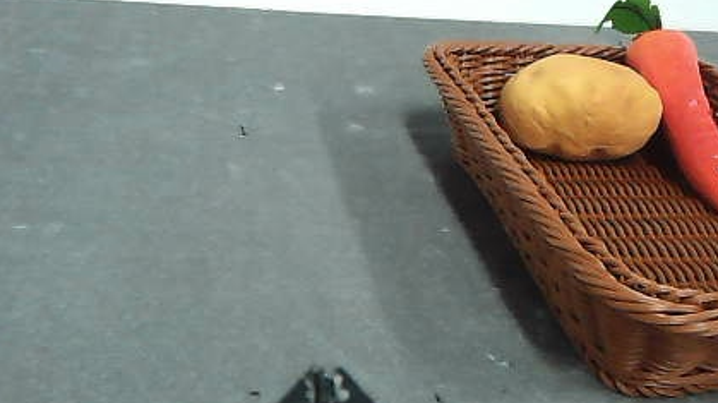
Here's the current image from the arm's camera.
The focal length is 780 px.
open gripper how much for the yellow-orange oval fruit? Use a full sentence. For the yellow-orange oval fruit, the width is 61 mm.
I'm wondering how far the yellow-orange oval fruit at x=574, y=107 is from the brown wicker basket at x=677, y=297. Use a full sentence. From the brown wicker basket at x=677, y=297 to the yellow-orange oval fruit at x=574, y=107 it is 208 mm.
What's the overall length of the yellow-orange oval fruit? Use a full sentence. From one end to the other, the yellow-orange oval fruit is roughly 90 mm.
